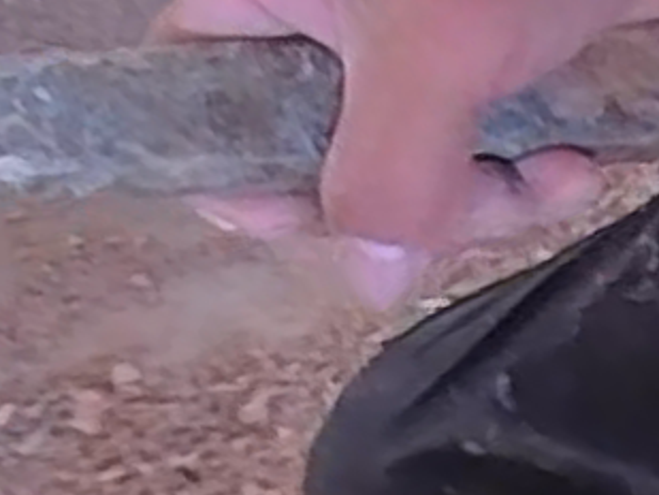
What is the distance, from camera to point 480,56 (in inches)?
11.27

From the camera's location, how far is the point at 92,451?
116.1 centimetres

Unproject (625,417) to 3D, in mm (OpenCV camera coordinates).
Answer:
(101, 58, 512)

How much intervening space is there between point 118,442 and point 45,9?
50.9cm

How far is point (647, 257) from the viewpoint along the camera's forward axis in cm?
50.7

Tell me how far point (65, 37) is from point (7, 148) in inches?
47.13

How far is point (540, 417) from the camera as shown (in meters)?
0.521

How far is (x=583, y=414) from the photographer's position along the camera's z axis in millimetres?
517

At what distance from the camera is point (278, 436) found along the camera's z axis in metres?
1.166

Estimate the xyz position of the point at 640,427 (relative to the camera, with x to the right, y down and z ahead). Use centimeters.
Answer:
(10.5, 6.1, 51.0)

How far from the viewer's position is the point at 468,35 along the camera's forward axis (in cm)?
28.4

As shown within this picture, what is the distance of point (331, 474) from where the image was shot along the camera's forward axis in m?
0.568

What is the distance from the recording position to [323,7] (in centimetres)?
30.8

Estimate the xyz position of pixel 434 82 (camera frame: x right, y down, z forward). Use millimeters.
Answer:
(20, -31, 286)
